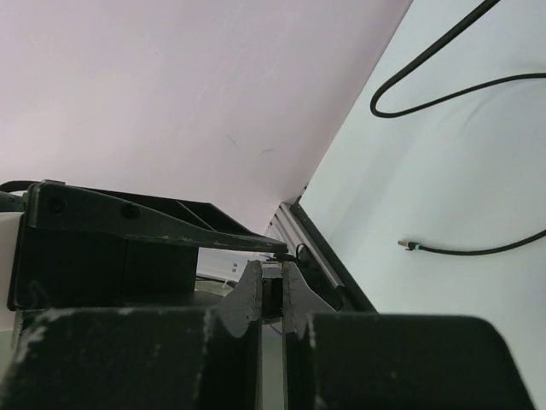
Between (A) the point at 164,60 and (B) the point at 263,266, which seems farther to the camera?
(A) the point at 164,60

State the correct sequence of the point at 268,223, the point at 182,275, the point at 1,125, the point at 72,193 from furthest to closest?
the point at 268,223 > the point at 1,125 > the point at 182,275 > the point at 72,193

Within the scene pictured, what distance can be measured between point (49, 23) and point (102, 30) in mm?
97

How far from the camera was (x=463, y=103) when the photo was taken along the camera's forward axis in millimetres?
543

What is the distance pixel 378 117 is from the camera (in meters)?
0.726

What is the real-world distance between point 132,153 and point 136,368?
0.887 meters

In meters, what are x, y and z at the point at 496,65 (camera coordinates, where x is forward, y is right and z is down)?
(0.510, 0.340, -0.219)

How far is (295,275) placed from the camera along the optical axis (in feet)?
0.391

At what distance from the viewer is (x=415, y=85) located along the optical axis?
65.1cm

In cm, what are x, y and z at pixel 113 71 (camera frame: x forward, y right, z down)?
(72.8, -35.9, -29.9)

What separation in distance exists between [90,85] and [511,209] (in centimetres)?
82.8

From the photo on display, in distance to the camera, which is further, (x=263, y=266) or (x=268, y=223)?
(x=268, y=223)

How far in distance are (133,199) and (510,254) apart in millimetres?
449

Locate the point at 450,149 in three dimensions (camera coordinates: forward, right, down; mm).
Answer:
(542, 283, -94)

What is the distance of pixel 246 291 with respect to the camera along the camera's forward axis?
101 millimetres

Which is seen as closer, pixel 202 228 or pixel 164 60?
pixel 202 228

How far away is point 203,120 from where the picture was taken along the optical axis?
0.829 metres

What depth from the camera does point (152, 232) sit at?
0.174m

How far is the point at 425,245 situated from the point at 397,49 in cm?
45.9

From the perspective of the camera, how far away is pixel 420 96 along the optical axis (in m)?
0.631

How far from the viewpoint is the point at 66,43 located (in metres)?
0.682

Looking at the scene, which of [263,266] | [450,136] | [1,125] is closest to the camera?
[263,266]

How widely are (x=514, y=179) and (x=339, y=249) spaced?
1.162 feet
